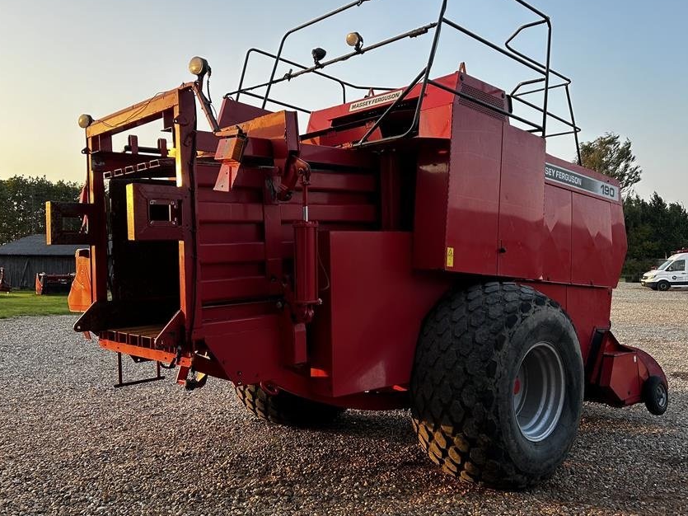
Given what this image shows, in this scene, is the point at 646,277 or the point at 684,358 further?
the point at 646,277

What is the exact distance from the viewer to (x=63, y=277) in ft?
97.4

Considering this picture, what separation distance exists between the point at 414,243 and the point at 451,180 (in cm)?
47

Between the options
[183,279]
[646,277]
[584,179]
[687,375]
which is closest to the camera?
[183,279]

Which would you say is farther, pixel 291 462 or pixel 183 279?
pixel 291 462

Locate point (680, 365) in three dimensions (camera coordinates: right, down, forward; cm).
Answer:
(522, 167, 949)

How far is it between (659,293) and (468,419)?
98.7ft

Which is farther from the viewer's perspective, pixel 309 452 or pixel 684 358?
pixel 684 358

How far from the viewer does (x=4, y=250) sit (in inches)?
1472

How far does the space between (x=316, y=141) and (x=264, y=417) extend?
2.55m

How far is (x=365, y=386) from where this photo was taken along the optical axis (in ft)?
12.2

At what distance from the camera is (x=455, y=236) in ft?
12.9

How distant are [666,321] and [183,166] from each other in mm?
16286

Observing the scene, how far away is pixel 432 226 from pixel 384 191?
0.48 m

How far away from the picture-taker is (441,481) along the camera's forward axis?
414 centimetres

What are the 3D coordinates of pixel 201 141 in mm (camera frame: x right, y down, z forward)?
(-816, -667, 3483)

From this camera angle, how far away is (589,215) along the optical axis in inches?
223

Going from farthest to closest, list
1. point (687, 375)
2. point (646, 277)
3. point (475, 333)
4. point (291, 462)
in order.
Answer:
point (646, 277) → point (687, 375) → point (291, 462) → point (475, 333)

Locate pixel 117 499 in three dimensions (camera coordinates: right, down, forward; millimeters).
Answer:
(-1454, 1546, 3873)

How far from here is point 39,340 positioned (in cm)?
1230

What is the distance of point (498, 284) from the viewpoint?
13.7 feet

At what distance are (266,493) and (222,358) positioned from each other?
118cm

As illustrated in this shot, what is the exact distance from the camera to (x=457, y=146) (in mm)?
3934
